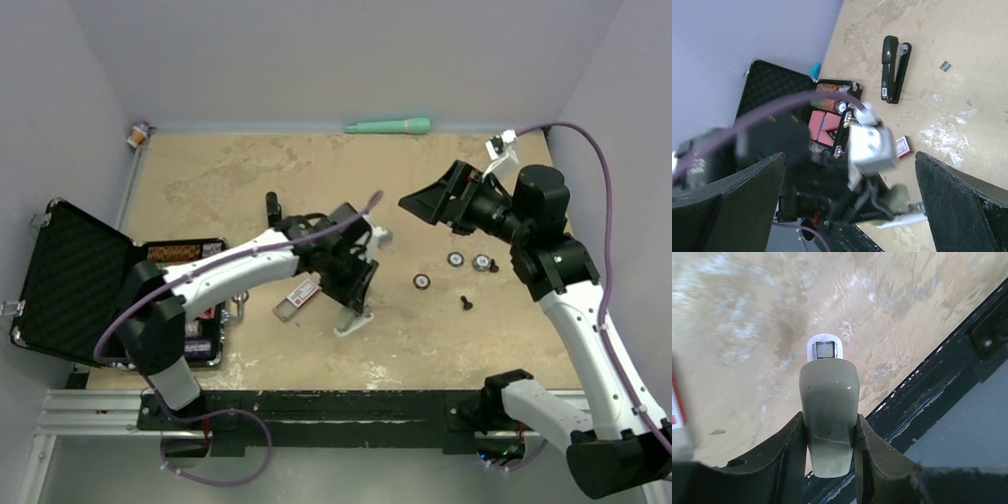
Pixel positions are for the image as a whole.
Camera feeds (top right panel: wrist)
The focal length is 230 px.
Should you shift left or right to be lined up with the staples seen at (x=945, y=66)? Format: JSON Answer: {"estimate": "right"}
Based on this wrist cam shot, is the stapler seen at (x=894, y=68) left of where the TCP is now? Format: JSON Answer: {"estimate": false}
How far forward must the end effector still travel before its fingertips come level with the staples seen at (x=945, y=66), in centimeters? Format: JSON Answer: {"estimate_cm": 33.0}
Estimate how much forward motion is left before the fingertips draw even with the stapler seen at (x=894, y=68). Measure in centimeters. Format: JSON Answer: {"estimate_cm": 37.6}
